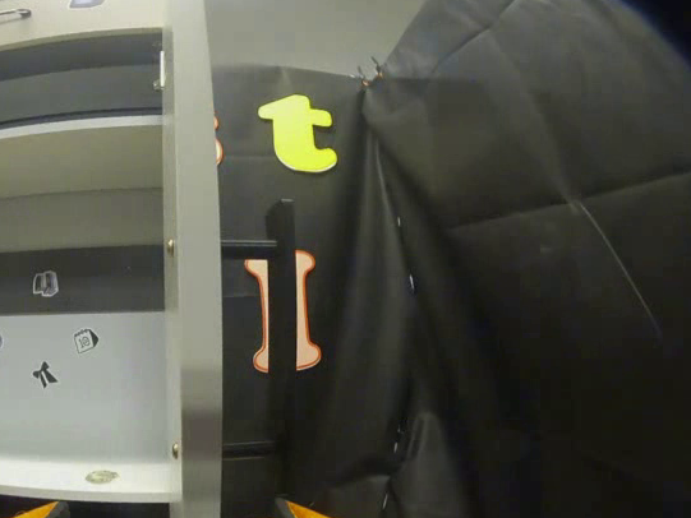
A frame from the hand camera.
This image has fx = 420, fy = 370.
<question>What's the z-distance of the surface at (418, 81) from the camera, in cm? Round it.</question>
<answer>25 centimeters</answer>
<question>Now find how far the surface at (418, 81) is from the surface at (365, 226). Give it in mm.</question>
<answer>128 millimeters</answer>
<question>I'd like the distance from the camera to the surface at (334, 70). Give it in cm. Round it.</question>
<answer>33 centimeters</answer>
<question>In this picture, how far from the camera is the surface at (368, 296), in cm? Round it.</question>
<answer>30 centimeters</answer>
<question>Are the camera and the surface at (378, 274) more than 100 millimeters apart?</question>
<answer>yes</answer>
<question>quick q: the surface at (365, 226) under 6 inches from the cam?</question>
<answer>no</answer>
